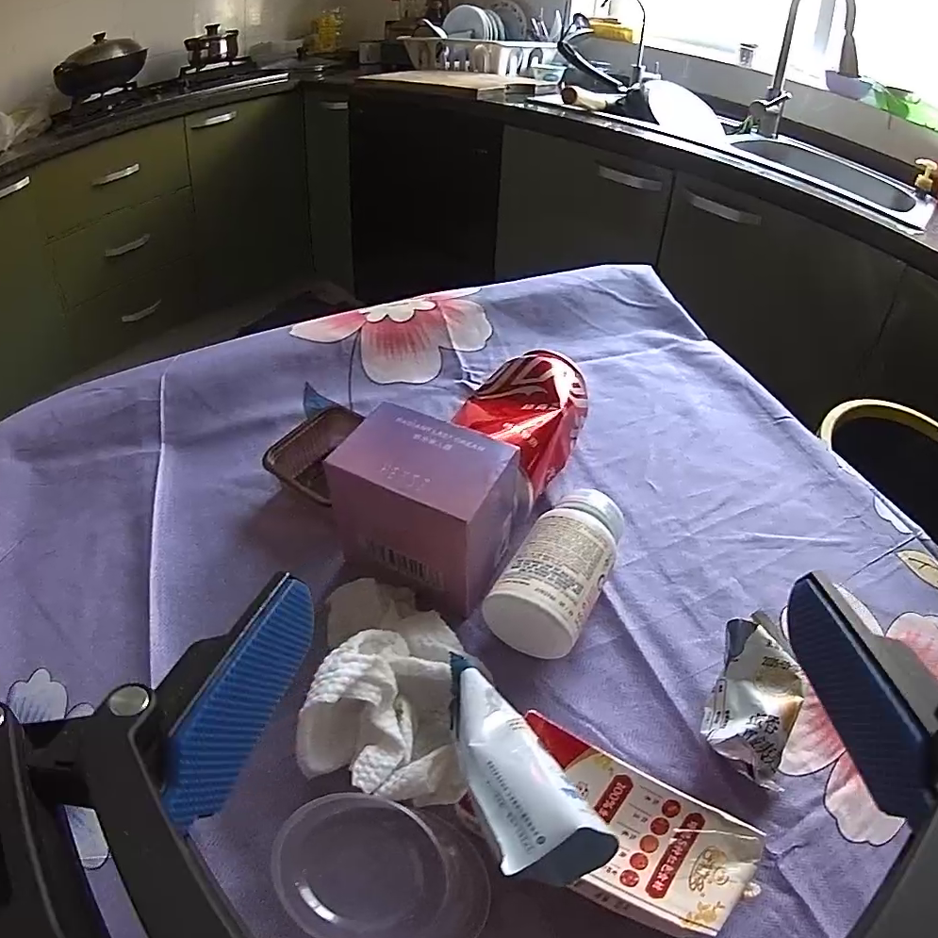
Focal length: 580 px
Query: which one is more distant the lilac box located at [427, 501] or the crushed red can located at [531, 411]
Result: The crushed red can.
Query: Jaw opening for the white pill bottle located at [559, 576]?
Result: 4.5 cm.
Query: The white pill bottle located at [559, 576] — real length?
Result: 9.1 cm.
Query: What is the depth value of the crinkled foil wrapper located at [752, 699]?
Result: 22.4 cm.
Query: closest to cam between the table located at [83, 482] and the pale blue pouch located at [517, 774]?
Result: The pale blue pouch.
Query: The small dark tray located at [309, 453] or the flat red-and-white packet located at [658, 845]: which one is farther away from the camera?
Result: The small dark tray.
